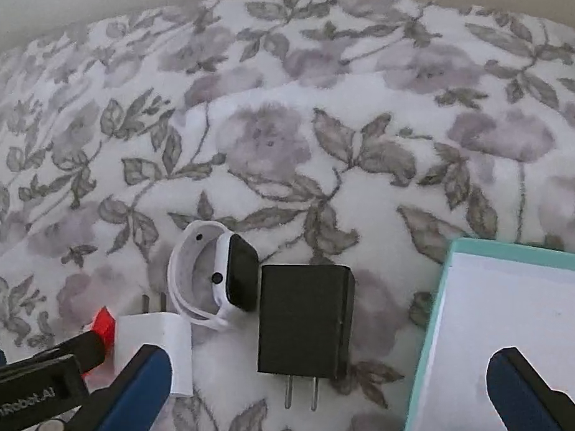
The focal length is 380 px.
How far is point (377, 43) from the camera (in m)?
0.28
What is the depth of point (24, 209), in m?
0.27
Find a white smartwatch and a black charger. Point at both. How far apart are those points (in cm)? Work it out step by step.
White smartwatch: at (234, 279), depth ≈ 18.5 cm
Black charger: at (307, 301), depth ≈ 17.1 cm
Gap in the image plane ≈ 3.8 cm
Depth gap = 18.5 - 17.1 = 1.4 cm
Total distance = √(gap in the image plane² + depth gap²) = √(3.8² + 1.4²) = 4.0 cm
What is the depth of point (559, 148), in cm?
21.3
